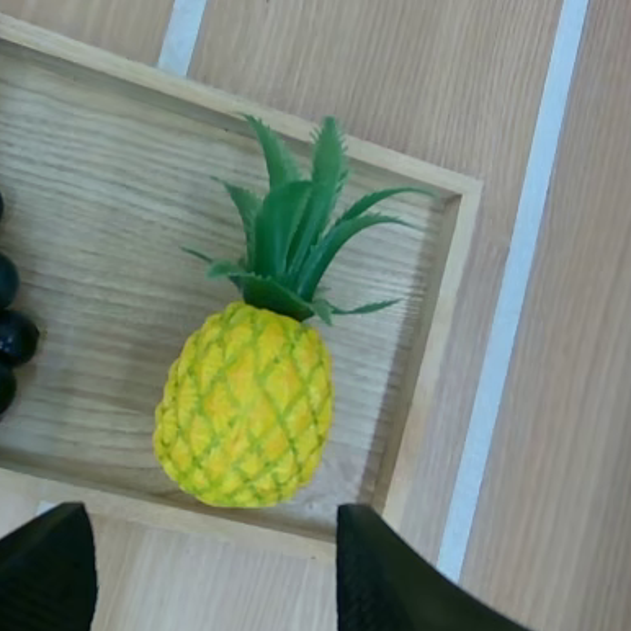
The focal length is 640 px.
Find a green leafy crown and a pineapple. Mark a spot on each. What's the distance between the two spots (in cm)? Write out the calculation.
Green leafy crown: pixel (295, 242), depth: about 20.0 cm
Pineapple: pixel (244, 414), depth: about 19.1 cm
Offset across the image: about 5.5 cm
Depth offset = 20.0 - 19.1 = 0.9 cm
Straight-line distance = sqrt(offset across the image^2 + depth offset^2) = sqrt(5.5^2 + 0.9^2) = 5.6 cm
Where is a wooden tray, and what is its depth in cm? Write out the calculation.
Location: (103, 149)
Opposite edges: (128, 517), (227, 95)
Size in the image = sqrt((227 - 128)^2 + (517 - 95)^2) = 433 px
Physical size: about 15.8 cm
Depth = focal length * physical size / size in the image = 640 * 15.8 / 433 = 23.4 cm
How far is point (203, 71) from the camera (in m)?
0.256
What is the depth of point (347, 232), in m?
0.206
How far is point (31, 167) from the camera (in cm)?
23.5
